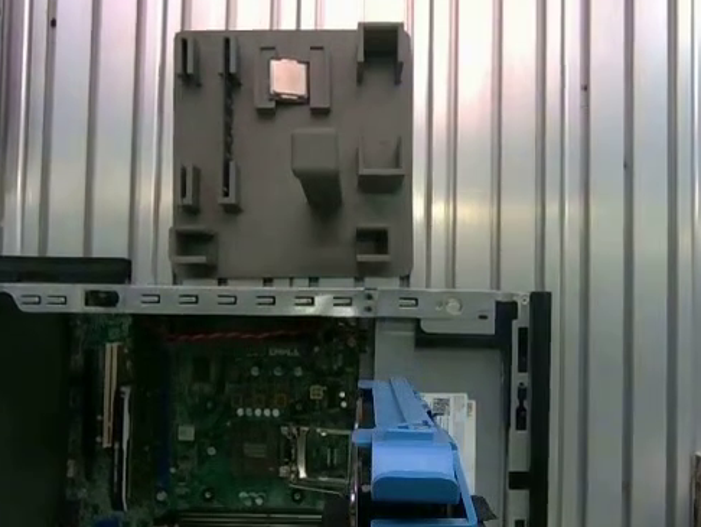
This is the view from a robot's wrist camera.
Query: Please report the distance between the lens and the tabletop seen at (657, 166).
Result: 51.3 centimeters from the camera.
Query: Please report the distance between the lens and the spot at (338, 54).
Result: 51.4 centimeters from the camera.
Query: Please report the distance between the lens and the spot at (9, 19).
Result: 53.1 centimeters from the camera.
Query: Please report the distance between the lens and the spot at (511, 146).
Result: 51.7 centimeters from the camera.
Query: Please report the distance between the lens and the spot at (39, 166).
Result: 51.7 centimeters from the camera.
